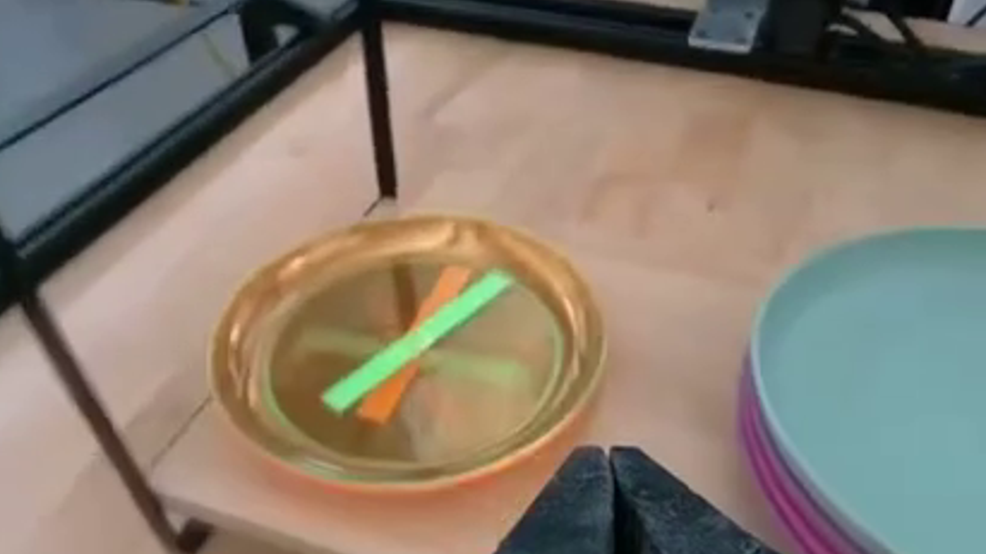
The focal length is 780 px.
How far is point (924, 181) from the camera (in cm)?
51.6
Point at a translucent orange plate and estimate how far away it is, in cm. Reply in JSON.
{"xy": [325, 305], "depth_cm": 33.9}
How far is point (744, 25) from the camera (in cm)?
62.4
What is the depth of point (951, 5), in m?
0.775
